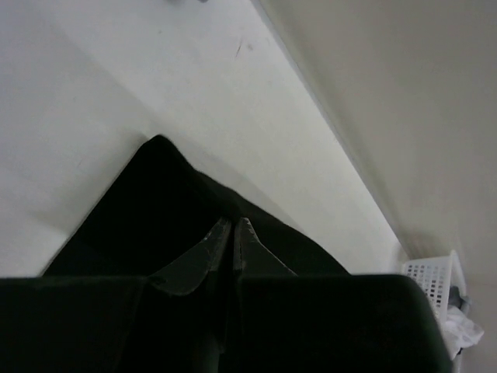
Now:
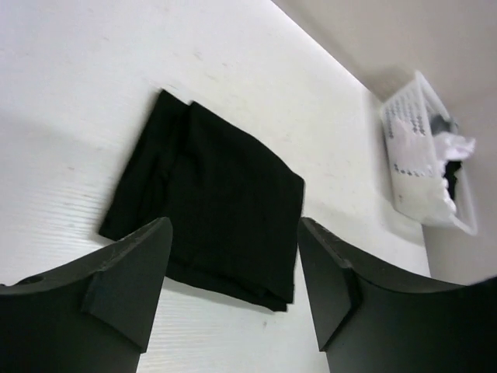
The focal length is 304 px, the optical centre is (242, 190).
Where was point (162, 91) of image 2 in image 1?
hidden
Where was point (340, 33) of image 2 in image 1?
[396, 192]
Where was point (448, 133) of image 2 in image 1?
[459, 310]
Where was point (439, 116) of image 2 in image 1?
[456, 288]
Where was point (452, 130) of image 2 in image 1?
[463, 309]
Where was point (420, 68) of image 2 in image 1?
[457, 246]
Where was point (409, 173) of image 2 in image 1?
hidden
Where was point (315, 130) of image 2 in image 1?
hidden
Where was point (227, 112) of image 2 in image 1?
hidden
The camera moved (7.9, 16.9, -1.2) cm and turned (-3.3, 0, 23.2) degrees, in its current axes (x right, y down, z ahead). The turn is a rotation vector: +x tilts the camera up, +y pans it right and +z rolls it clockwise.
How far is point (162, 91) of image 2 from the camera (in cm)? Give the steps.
In image 1: hidden, so can't triangulate
Depth ≈ 30.6 cm
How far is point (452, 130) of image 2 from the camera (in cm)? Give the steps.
In image 1: (463, 309)
Lens distortion: small
Without the rotation = (463, 309) rotated by (3.3, 0, -23.2) degrees = (486, 195)
Shift in y = 195 - 130 = 65 px
Pixels from centre = 195 - 190 = 5 px
Depth = (focal length · move down - pixels from centre · move ahead) / shift = (304 · 16.9 - 5 · (-1.2)) / 65 = (5137.6 - (-6)) / 65 = 5143.6 / 65 = 79.1 cm
